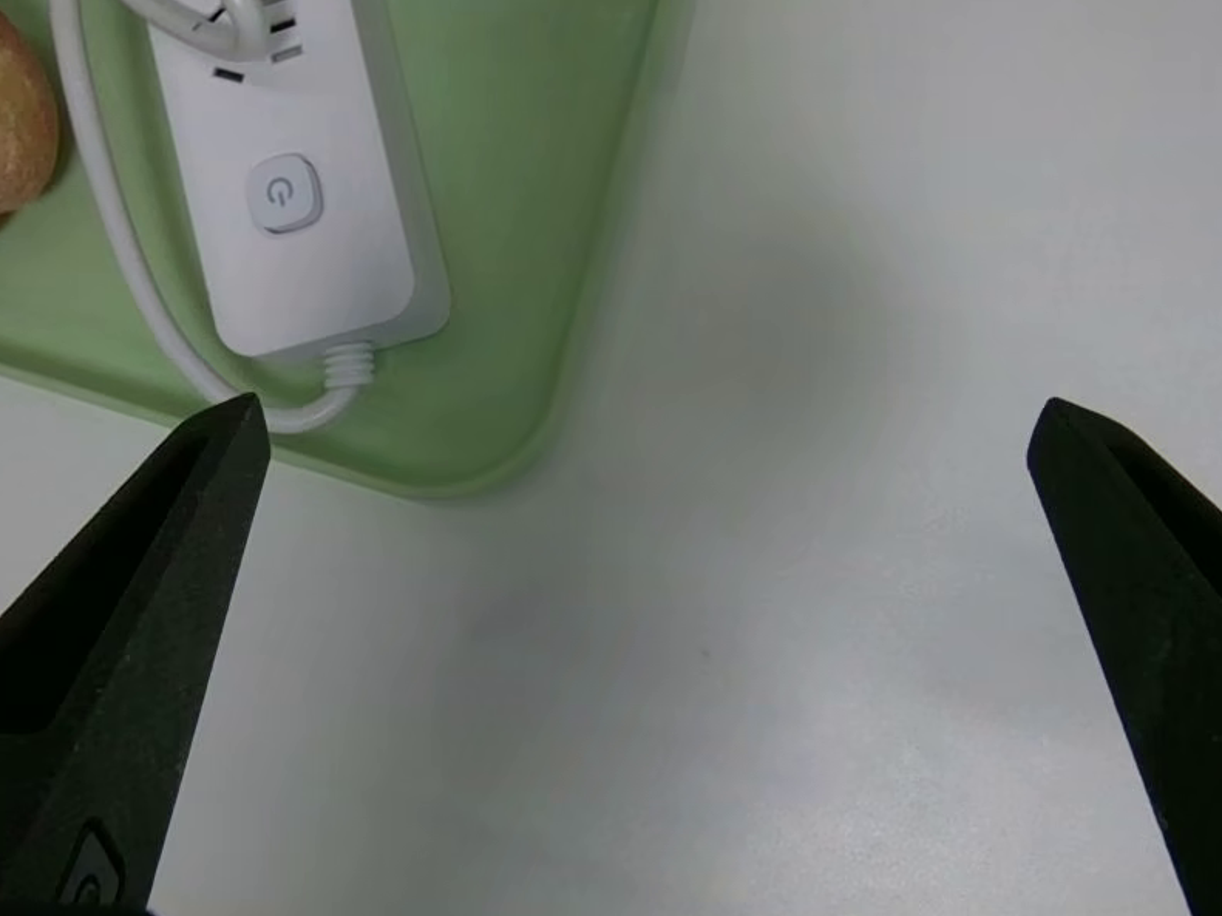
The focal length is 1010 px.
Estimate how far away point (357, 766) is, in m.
0.26
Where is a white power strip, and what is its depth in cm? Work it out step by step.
Position in the image: (292, 124)
Edges: (180, 156), (407, 105)
Apparent size = √((407 - 180)² + (156 - 105)²) = 233 px
Real size ≈ 5.3 cm
Depth = focal length × real size / apparent size = 1010 × 5.3 / 233 = 23.0 cm
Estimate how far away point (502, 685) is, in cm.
25.2
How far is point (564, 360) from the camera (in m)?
0.24
